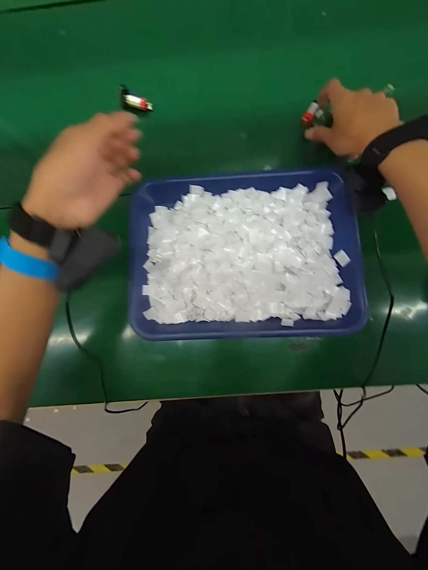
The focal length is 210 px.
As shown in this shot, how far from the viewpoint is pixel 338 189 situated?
0.326 meters

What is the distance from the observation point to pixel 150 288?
0.333 meters

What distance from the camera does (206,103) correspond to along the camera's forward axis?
1.537 feet

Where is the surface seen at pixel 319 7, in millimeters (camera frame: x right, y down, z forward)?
(190, -500, 384)

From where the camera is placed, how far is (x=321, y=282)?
1.064ft

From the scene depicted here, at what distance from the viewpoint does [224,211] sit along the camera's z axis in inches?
13.63

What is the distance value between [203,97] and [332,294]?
1.602 feet

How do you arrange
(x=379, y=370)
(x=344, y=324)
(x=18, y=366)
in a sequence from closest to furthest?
(x=18, y=366)
(x=344, y=324)
(x=379, y=370)

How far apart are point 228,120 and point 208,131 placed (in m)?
0.051

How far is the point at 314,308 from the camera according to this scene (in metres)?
0.320

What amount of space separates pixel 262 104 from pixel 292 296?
0.448 m

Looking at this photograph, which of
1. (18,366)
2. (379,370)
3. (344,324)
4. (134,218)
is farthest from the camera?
(379,370)

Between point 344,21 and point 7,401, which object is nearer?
point 7,401

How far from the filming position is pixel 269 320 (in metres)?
0.319

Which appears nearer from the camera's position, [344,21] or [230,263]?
[230,263]

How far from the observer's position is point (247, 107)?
1.572ft

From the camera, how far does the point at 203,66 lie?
1.442 feet

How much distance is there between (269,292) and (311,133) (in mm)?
265

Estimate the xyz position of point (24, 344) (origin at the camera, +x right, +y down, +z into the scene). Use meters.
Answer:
(-0.202, 0.063, 0.228)

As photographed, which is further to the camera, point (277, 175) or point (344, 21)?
point (344, 21)

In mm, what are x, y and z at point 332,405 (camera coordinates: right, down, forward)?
(279, 284, 504)

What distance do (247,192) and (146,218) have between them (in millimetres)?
169

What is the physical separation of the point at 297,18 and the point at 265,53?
6.8 cm
